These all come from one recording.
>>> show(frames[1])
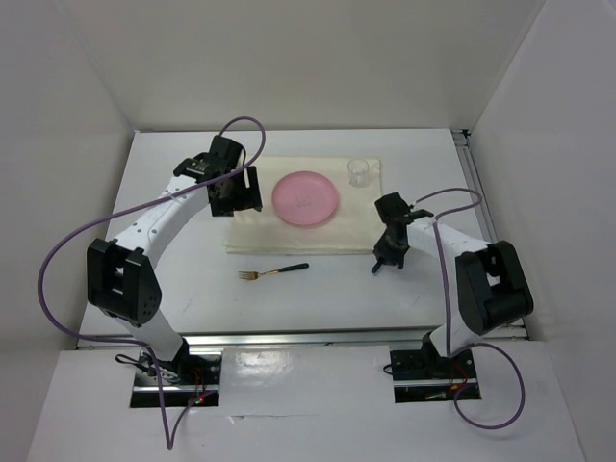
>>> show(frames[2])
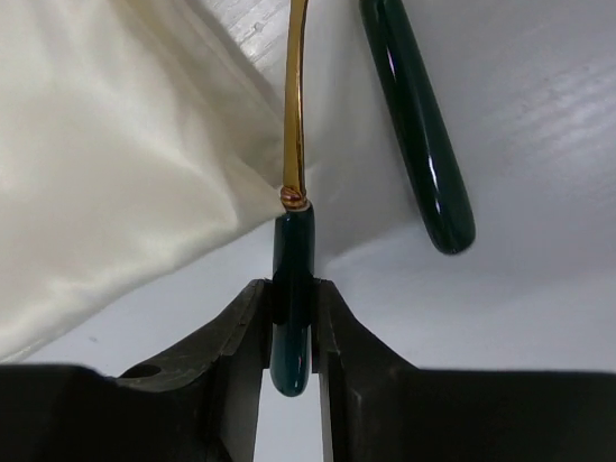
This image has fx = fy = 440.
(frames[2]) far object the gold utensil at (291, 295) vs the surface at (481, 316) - The surface at (481, 316)
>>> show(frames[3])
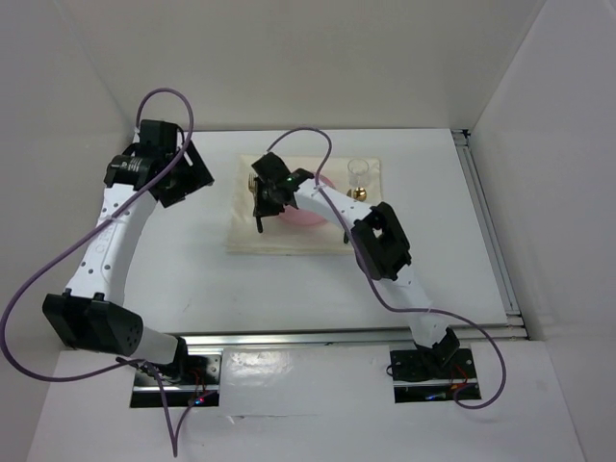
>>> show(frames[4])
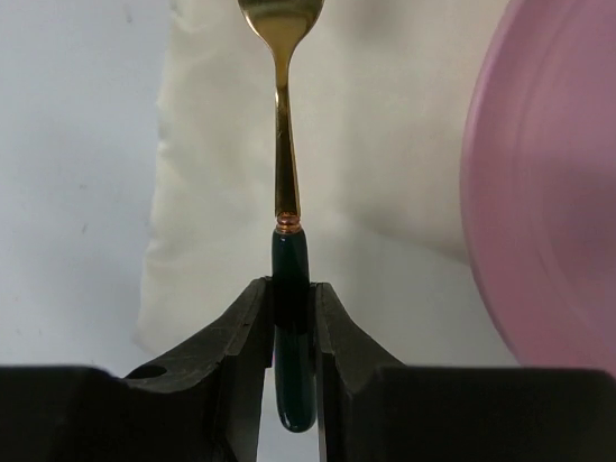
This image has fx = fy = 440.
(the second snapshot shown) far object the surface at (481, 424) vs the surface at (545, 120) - The surface at (545, 120)
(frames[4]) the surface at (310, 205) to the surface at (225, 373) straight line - 112 millimetres
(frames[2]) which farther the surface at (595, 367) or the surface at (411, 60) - The surface at (595, 367)
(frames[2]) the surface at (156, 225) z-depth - 145 millimetres
